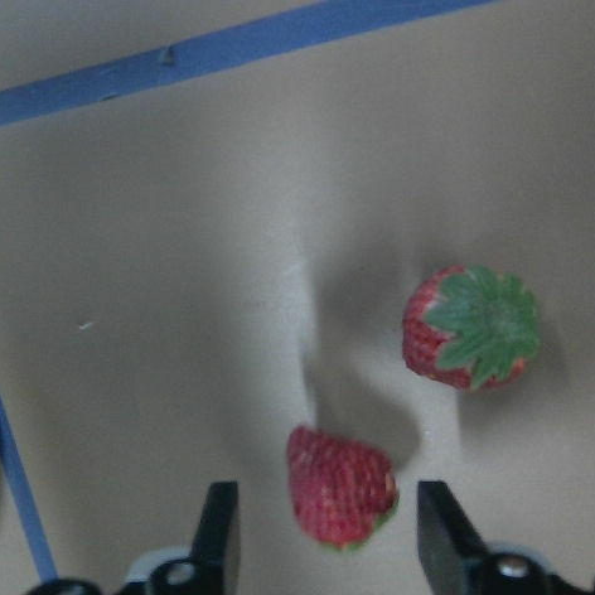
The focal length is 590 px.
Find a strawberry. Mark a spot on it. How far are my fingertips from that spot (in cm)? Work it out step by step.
Where the fingertips would meet: pixel (327, 515), depth ≈ 16.0 cm
Strawberry: pixel (470, 320), depth ≈ 13.4 cm
Forward = object depth − fingertip depth = 13.4 − 16.0 = -2.6 cm
Right of the fingertips ≈ 3.1 cm
Down from the fingertips ≈ -5.4 cm
Straight-line distance = √(forward² + right² + down²) = √((-2.6)² + 3.1² + (-5.4)²) = 6.7 cm
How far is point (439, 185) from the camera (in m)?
0.154
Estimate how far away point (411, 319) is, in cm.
14.4
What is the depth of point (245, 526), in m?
0.203
